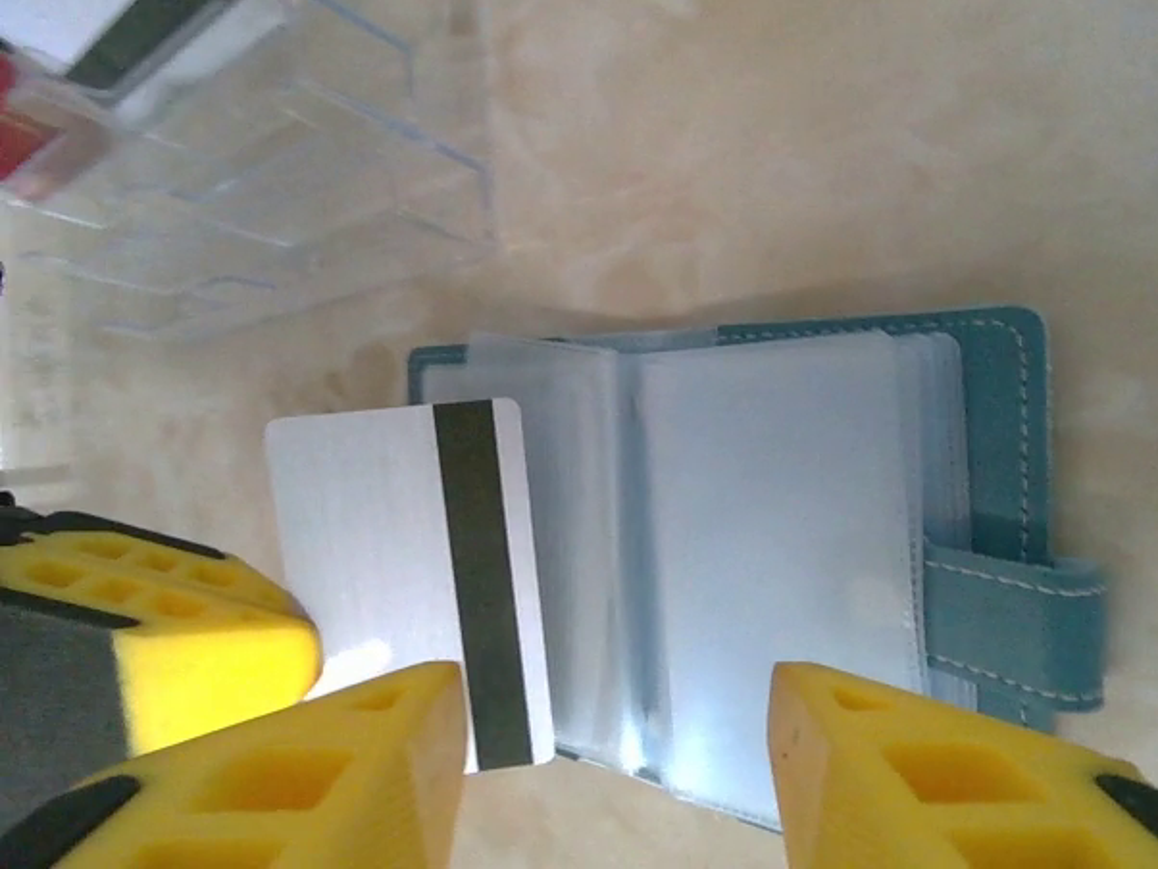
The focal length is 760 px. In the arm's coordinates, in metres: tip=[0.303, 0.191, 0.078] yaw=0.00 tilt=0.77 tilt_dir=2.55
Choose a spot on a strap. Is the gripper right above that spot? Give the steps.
Strap: pixel (1014, 627)
Spot straight below the gripper: (808, 601)
Error right in the picture ~ 0.033 m
Error up in the picture ~ 0.001 m
Picture right, in the arm's axes = (cos(yaw), sin(yaw)) = (cos(0.00), sin(0.00)) = (1.000, 0.000)
Picture up, in the arm's axes = (-sin(yaw), cos(yaw)) = (0.000, 1.000)
Move = error right * picture right + error up * picture up = 0.033 * (1.000, 0.000) + 0.001 * (0.000, 1.000) = (0.033, 0.001) m
New position = tip + move = (0.303, 0.191) + (0.033, 0.001) = (0.336, 0.192) m
Distance to move = sqrt(0.033**2 + 0.001**2) = 0.033 m
Lined up (within 0.02 m)? 0.033 >= 0.02, so no
